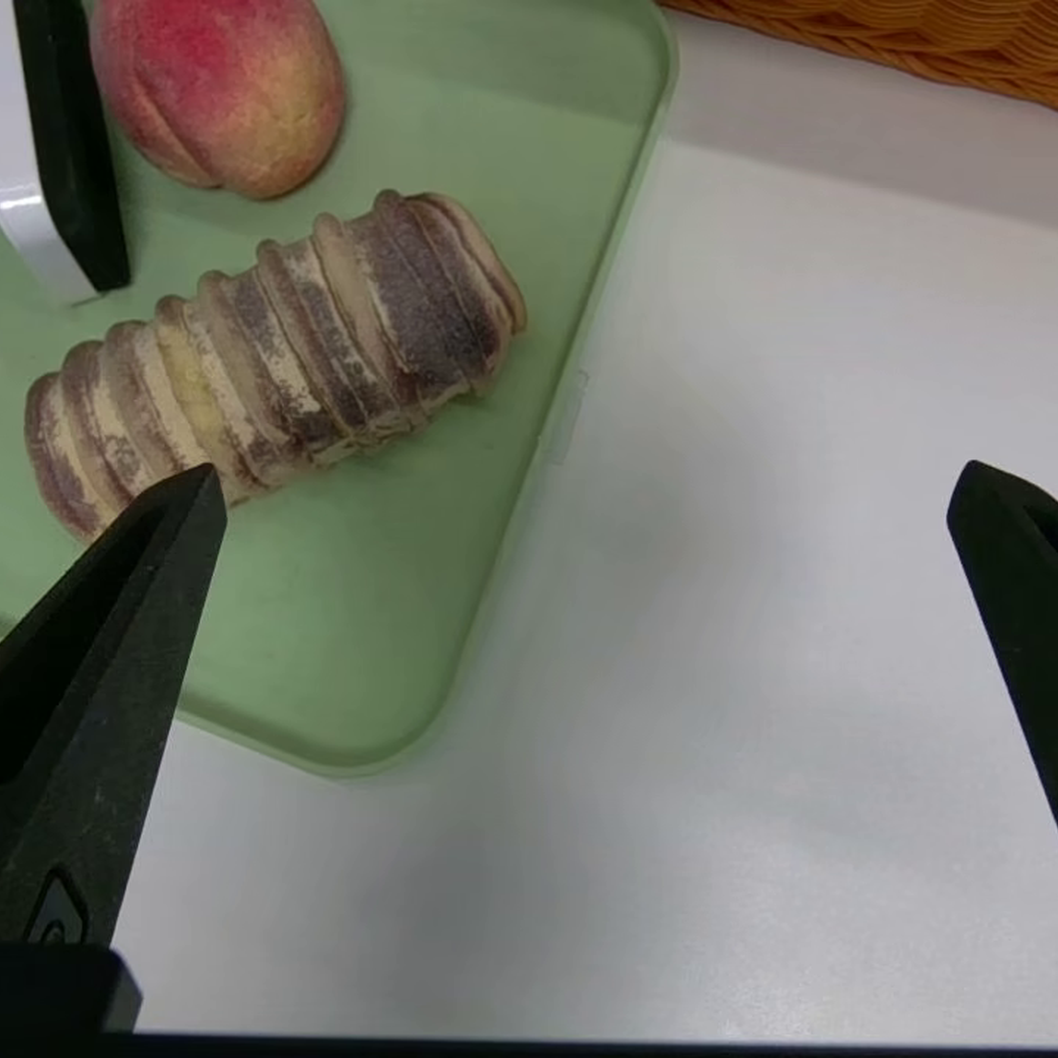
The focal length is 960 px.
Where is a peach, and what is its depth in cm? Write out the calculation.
Pixel: (216, 68)
Edge pixels: (105, 99), (344, 99)
Apparent size = 344 − 105 = 239 px
Real size ≈ 7.1 cm
Distance from the camera = focal length × real size / apparent size = 960 × 7.1 / 239 = 28.5 cm
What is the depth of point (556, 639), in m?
0.28
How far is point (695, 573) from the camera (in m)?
0.28
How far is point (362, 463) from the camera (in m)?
0.30
